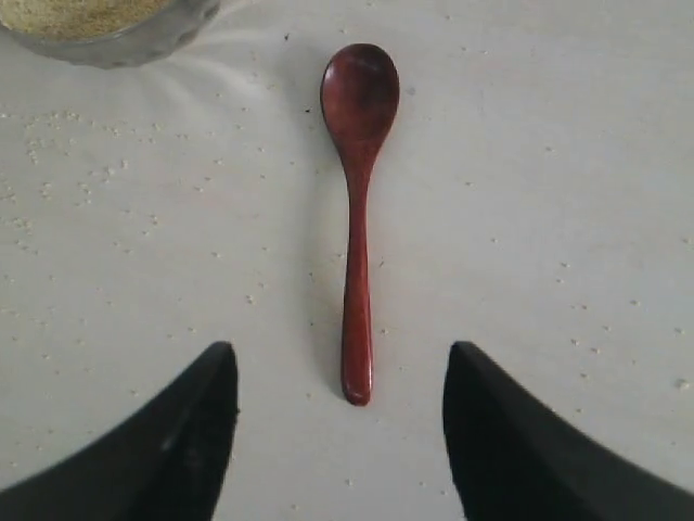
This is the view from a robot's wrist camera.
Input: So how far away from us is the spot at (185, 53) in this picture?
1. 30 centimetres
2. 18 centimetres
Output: 1.
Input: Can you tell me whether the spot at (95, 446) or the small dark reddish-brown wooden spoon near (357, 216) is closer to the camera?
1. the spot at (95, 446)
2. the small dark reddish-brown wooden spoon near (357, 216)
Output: 1.
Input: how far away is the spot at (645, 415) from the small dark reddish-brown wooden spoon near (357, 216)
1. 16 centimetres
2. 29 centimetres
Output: 1.
